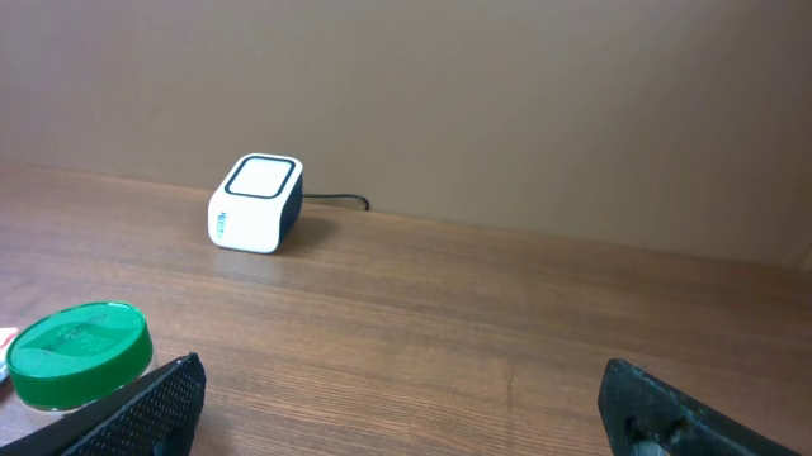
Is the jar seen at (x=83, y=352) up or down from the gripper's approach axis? down
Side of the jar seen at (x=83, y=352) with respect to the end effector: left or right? left
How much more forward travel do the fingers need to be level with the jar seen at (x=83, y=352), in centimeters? around 10.1 cm
